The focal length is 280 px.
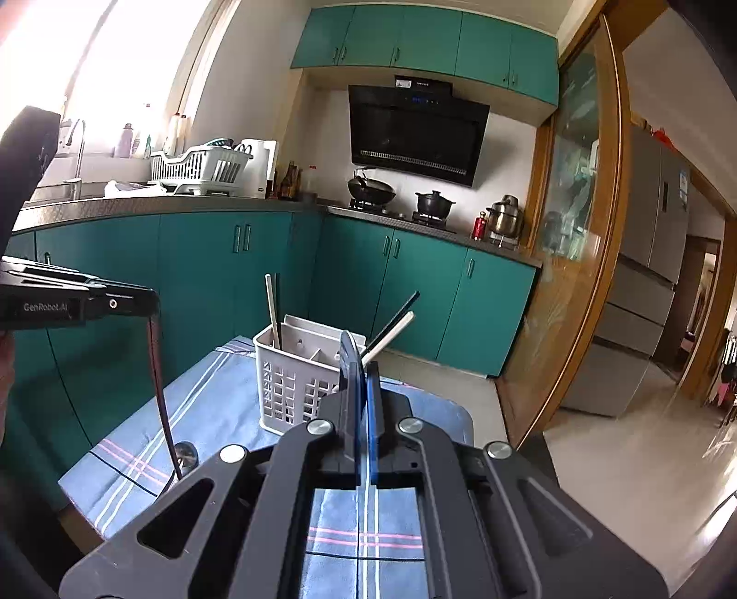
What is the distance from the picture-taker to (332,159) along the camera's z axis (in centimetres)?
197.3

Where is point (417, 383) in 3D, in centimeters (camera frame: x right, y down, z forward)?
(28.6, 45.5, 146.9)

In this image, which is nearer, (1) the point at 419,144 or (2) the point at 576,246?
(2) the point at 576,246

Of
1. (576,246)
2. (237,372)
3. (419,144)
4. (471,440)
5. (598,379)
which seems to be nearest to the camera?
(471,440)

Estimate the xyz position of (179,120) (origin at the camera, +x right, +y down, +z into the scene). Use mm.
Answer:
(-904, -873, 955)

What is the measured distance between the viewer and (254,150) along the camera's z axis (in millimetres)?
968

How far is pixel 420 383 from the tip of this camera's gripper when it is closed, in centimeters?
144.3

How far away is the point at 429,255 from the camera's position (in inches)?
59.66

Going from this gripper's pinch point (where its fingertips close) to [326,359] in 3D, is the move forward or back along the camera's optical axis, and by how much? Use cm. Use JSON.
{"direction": "forward", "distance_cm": 27.2}

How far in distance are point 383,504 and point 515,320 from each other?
57.11 inches

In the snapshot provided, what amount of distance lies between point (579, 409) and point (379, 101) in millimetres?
2325

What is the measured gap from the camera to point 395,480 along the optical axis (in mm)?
67

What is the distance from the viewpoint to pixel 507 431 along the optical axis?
1.153m

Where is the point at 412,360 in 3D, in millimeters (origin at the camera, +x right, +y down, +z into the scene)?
(291, 376, 1699)

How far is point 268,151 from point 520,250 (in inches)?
63.69

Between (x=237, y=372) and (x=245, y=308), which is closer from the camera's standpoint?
(x=237, y=372)

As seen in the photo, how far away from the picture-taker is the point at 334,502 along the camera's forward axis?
29.4cm

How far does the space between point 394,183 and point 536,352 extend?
4.815 feet

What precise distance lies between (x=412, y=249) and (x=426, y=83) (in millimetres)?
1138

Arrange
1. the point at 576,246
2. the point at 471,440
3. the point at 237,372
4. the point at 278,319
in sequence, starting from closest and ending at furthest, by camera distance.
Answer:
the point at 278,319, the point at 471,440, the point at 237,372, the point at 576,246

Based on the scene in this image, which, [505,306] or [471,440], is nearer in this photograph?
[471,440]

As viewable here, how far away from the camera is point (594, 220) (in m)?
0.833

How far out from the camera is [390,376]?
148.3 centimetres

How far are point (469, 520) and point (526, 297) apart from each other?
1642 mm

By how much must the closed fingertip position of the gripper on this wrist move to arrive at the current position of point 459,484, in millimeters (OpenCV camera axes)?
(21, 7, -75)

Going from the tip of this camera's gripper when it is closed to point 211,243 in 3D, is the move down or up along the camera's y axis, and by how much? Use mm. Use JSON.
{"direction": "up", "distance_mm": 216}

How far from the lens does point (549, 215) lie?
1375 millimetres
